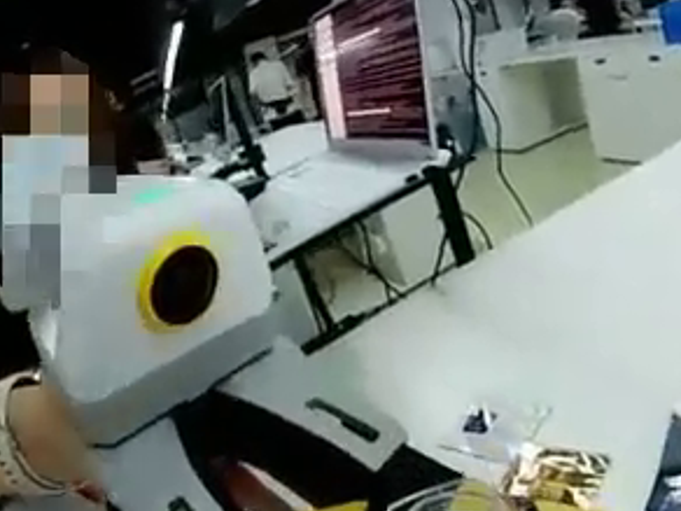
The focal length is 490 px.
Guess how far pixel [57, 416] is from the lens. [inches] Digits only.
6.3
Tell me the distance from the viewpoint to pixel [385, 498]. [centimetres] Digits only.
13.0
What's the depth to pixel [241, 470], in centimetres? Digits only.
16.8
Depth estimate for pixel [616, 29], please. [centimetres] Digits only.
333.3
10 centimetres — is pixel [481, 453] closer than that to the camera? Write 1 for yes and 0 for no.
0
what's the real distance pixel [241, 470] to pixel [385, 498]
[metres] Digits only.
0.063
